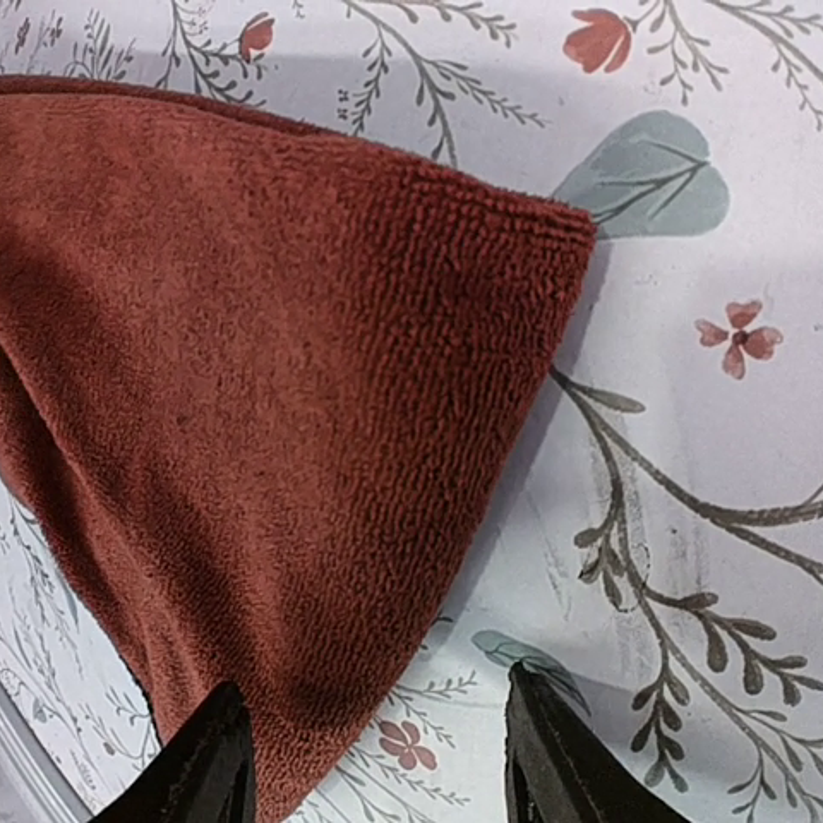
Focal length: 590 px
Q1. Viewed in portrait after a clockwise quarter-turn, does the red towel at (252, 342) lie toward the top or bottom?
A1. top

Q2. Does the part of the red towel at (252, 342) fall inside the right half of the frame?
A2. no

